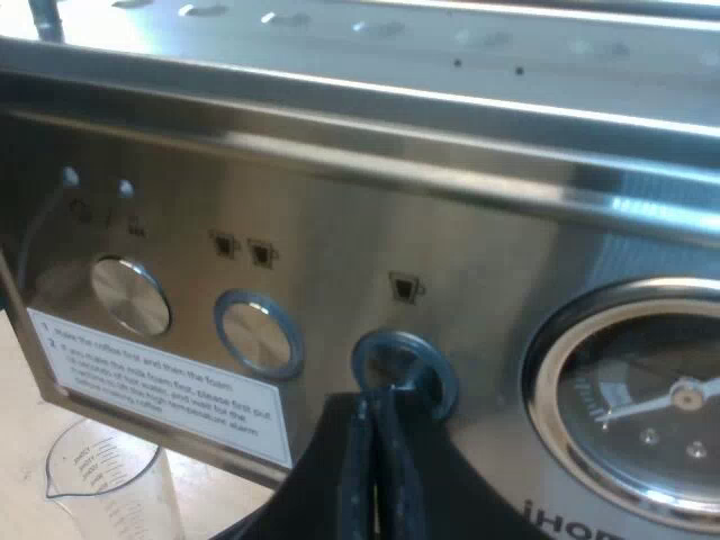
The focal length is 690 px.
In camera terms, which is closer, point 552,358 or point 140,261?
point 552,358

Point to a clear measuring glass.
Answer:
[100,471]

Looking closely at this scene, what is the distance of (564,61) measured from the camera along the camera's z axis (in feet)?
0.315

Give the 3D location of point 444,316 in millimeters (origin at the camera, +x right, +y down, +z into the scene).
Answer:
(12, 6, 110)

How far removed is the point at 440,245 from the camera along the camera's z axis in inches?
4.07

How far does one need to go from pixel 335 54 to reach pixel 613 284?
5.3 cm

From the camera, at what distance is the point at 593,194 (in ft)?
0.288

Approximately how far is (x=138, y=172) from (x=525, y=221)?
0.068 m

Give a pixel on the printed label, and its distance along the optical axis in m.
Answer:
(158, 388), 0.157 m

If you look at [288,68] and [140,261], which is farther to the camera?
[140,261]

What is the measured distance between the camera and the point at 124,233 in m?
0.132

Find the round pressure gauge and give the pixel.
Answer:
(647,417)

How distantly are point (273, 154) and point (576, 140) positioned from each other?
0.151ft

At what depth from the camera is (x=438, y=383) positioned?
0.387 feet

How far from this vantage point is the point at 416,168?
9.8 cm

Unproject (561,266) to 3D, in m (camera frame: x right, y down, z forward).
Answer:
(0.027, -0.002, 0.097)

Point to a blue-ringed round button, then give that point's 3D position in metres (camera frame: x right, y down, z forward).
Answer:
(429, 362), at (0.010, 0.014, 0.116)

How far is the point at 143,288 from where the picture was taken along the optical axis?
0.139 m

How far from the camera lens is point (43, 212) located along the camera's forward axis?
0.139 m

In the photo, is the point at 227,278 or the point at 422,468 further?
the point at 227,278

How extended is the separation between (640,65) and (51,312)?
13.2 centimetres
